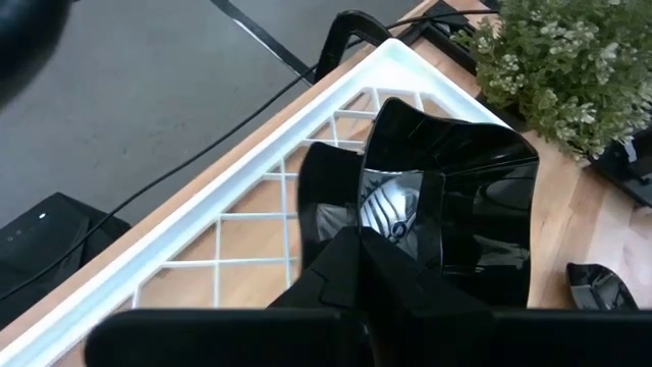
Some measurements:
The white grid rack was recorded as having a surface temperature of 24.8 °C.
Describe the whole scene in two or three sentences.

A wooden table beside a grey floor holds a white-framed rack or basket with an open grid. A black gripper reaches in from the bottom of the view, with glossy black, curved pieces in front of it and a shiny ribbed surface visible between them. A leafy green plant and some other black items are on the right side, and a thin black cable runs across the view.

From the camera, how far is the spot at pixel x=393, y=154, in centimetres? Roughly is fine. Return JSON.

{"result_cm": 14}

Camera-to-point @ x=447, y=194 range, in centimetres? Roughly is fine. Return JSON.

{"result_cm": 15}

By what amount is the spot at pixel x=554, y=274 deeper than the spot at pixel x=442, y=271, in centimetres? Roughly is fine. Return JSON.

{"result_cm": 25}

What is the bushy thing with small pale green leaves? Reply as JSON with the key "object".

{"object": "plant"}

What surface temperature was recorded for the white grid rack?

24.8 °C

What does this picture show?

It shows a close view past a black gripper of glossy black pieces over a white grid rack on a wooden table, with a leafy plant nearby.

